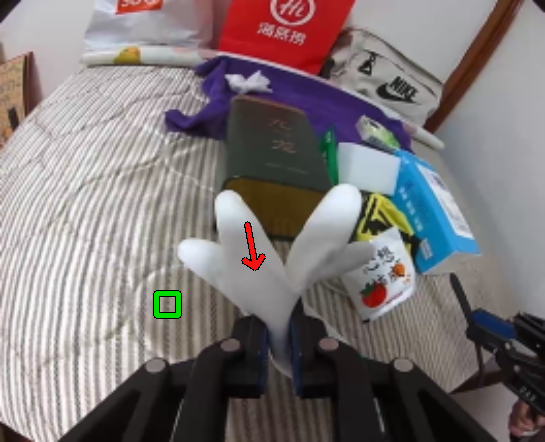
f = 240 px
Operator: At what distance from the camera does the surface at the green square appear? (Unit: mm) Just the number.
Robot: 141
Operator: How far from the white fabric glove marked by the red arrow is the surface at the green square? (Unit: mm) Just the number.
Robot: 82
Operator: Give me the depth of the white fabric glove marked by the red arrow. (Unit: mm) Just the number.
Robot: 98
